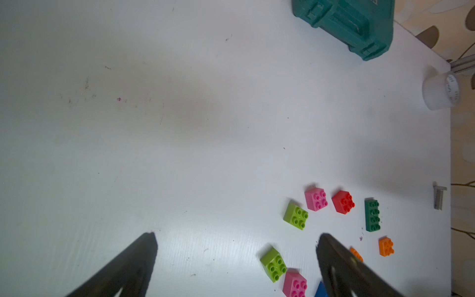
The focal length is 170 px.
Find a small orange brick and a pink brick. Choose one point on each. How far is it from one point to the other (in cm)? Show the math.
Small orange brick: pixel (386, 244), depth ≈ 38.3 cm
Pink brick: pixel (315, 196), depth ≈ 30.3 cm
Gap across the image ≈ 24.2 cm
Depth gap = 38.3 − 30.3 = 8.0 cm
Distance = √(gap across the image² + depth gap²) = √(24.2² + 8.0²) = 25.5 cm
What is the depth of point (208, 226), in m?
0.254
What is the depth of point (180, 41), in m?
0.258
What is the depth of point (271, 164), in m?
0.300
